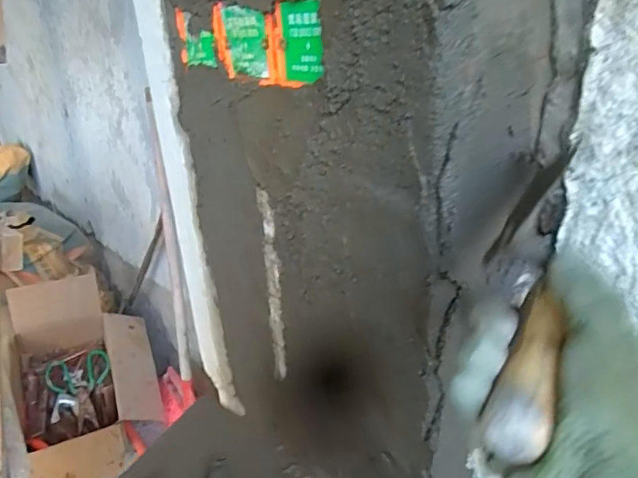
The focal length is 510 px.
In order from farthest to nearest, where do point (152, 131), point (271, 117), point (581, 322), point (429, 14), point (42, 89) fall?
1. point (42, 89)
2. point (152, 131)
3. point (271, 117)
4. point (429, 14)
5. point (581, 322)

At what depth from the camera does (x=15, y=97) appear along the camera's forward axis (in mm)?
1511

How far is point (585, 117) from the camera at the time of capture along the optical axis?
1.367 ft

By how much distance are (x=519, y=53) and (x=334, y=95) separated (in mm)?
137

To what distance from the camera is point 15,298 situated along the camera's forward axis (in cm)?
101.9

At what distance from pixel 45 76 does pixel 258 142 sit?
3.272ft

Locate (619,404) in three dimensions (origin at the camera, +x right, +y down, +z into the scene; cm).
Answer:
(11.8, 6.6, 21.5)

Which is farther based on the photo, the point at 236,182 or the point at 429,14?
the point at 236,182

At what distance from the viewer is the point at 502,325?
26.2 cm

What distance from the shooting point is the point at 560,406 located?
22.7 cm

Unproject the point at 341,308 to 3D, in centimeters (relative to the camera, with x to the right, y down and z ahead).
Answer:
(2.1, 7.1, 51.9)

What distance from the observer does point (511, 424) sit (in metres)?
0.231

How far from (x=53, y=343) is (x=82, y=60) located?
62.1 centimetres

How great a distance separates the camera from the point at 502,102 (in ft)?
1.284

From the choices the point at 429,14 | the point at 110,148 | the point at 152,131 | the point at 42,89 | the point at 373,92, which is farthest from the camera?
the point at 42,89

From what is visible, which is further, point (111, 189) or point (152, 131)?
point (111, 189)

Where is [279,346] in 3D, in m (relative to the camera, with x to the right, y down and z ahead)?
(-0.051, 0.137, 0.640)

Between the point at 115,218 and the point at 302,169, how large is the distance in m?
0.887

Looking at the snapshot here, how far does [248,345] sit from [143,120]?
46.3cm

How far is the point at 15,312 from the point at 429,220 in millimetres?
977

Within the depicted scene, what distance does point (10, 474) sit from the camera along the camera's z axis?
0.650 m

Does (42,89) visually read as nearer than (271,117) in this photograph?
No

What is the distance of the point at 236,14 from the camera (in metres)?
0.493
